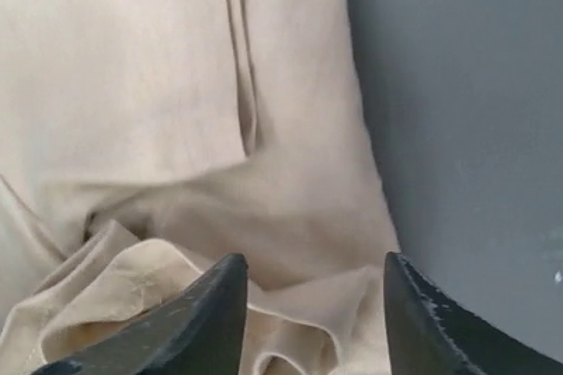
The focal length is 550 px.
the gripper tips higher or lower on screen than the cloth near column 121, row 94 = Lower
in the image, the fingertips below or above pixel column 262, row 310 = Above
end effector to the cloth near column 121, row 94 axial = 81 mm
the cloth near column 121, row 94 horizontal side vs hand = Left
